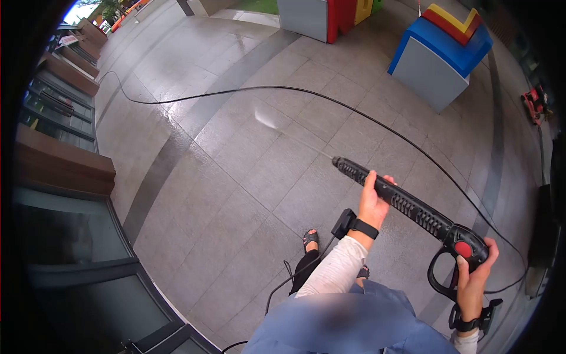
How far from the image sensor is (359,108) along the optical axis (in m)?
1.246

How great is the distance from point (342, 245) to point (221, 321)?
1.433 m

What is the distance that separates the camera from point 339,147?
120.8 centimetres

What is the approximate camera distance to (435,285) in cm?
26.2

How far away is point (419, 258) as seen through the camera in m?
1.016

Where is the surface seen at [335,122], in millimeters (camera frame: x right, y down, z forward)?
(328, -421, 1240)

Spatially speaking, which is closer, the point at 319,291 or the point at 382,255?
the point at 319,291

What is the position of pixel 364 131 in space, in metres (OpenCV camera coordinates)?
(0.549, -0.360, 1.218)

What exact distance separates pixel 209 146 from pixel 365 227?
133.8cm

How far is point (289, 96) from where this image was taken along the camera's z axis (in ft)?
4.374

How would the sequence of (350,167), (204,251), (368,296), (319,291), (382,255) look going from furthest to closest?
1. (204,251)
2. (382,255)
3. (350,167)
4. (368,296)
5. (319,291)

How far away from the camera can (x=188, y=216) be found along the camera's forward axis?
1.278 m

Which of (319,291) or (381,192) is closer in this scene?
(319,291)

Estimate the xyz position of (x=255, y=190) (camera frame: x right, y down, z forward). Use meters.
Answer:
(-0.236, 0.065, 1.230)

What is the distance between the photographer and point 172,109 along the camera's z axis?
1523mm

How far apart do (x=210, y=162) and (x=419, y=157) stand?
164.2 cm

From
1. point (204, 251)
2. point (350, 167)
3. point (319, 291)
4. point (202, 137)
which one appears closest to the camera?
point (319, 291)

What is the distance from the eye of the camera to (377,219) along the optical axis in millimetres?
344

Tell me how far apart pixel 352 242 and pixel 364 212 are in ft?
0.228

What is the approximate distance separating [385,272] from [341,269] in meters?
1.068

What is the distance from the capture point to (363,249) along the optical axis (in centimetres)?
31.3

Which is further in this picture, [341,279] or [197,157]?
[197,157]

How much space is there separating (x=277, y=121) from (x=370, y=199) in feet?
3.573
